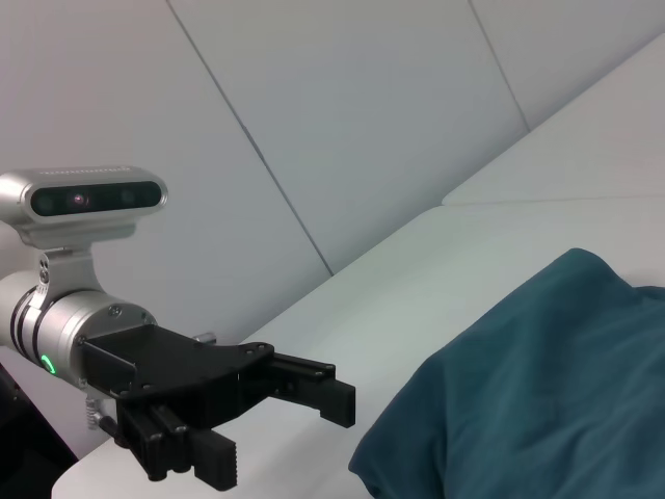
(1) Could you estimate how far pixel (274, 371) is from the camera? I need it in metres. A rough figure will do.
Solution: 0.37m
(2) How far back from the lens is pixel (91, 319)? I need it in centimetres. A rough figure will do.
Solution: 39cm
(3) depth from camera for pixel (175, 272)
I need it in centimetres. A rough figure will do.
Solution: 83cm
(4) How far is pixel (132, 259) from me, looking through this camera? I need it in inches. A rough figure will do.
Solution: 32in
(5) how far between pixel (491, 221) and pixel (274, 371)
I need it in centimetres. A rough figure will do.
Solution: 42cm
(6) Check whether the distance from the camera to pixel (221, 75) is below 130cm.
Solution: yep
